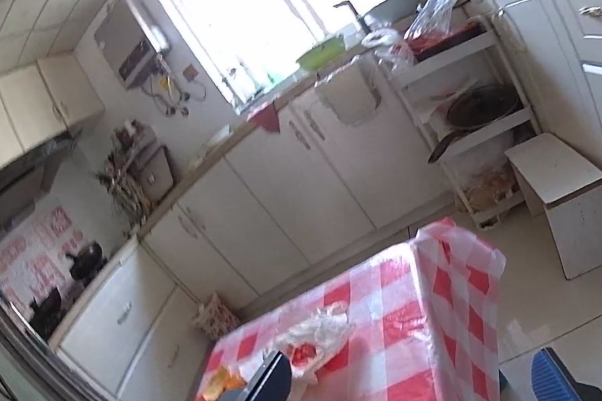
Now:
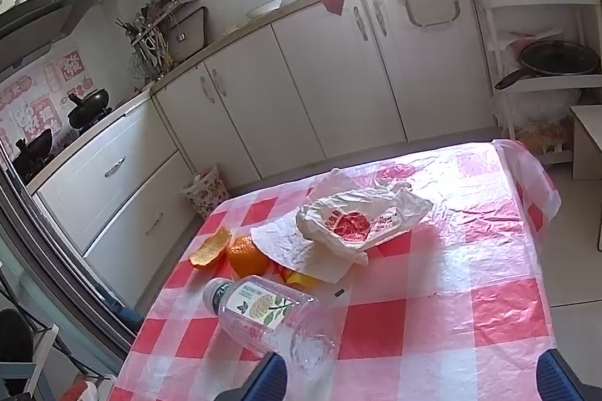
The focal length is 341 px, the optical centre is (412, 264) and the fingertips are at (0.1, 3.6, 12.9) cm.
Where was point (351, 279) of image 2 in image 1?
[311, 394]
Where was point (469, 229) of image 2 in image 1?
[387, 335]
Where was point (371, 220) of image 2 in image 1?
[316, 346]
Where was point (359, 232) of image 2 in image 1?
[310, 357]
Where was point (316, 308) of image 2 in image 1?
out of view
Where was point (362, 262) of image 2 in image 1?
[313, 382]
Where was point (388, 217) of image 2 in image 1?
[320, 345]
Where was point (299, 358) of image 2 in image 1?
out of view
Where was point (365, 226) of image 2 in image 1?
[313, 352]
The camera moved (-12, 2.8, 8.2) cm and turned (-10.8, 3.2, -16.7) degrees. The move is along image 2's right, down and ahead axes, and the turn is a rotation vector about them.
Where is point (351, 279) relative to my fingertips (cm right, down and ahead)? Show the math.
Match in image 1: (311, 394)
Lens distortion: too large to triangulate
Estimated depth ≈ 32.3 cm
Right of the camera = (x - centre x) × depth / focal length = (351 - 412) × 32.3 / 341 = -5.8 cm
Down from the camera = (y - centre y) × depth / focal length = (279 - 264) × 32.3 / 341 = 1.4 cm
From the fingertips = (right, down, depth) - fingertips = (-5.8, 1.4, 32.3) - (0.1, 3.6, 12.9) = (-5.9, -2.2, 19.4) cm
Between the fingers? no
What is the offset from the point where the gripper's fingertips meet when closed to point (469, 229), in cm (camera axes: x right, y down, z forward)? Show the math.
Match in image 1: (387, 335)
Lens distortion: small
Without the rotation = (387, 335) rotated by (10.8, -3.2, 16.7) degrees = (359, 258)
Parallax in x = 359 - 469 = -110 px
Pixels from centre = 359 - 412 = -53 px
Depth = (focal length × move right - pixels from centre × move ahead) / parallax = (341 × (-12) - (-53) × 8.2) / (-110) = (-4092 - (-434.6)) / (-110) = -3657.4 / (-110) = 33.2 cm
Right of the camera ≈ 5.7 cm
Down from the camera ≈ -3.5 cm
From the fingertips = (right, down, depth) - fingertips = (5.7, -3.5, 33.2) - (0.1, 3.6, 12.9) = (5.6, -7.1, 20.3) cm
Between the fingers? no
